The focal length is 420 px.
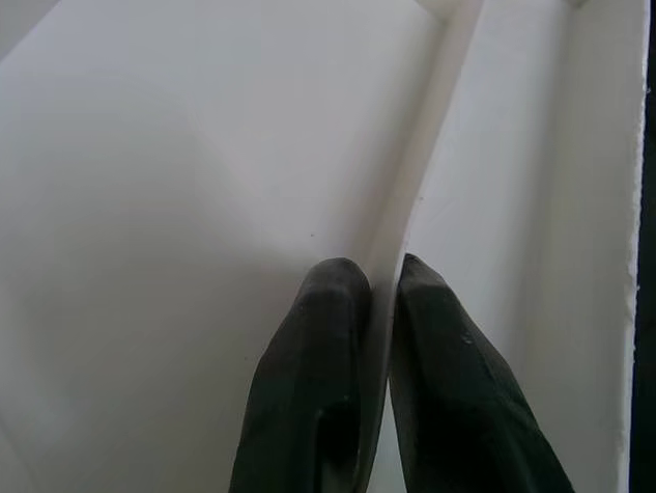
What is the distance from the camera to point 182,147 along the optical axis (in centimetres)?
13.1

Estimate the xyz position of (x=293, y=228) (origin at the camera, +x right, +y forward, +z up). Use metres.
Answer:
(-0.010, 0.130, 0.005)

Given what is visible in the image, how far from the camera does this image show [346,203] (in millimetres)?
136

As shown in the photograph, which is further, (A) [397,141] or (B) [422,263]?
(A) [397,141]

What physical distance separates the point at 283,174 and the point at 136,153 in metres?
0.045

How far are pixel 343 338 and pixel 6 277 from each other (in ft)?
0.312

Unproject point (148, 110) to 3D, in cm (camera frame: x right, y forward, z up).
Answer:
(-5.7, 13.4, 4.3)

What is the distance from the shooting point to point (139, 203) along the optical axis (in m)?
0.122

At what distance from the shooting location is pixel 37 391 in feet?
0.322

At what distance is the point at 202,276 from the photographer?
0.117 metres

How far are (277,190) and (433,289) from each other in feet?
0.239

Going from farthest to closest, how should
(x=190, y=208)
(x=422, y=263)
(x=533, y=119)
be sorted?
(x=533, y=119) → (x=190, y=208) → (x=422, y=263)

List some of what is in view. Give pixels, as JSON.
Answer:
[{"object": "thin rib", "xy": [410, 196]}]

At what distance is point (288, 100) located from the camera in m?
0.148

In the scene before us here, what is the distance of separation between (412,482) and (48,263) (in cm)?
10.4

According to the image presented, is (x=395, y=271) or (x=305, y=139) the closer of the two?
(x=395, y=271)

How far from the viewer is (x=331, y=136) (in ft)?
0.482

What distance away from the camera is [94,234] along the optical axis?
117 millimetres
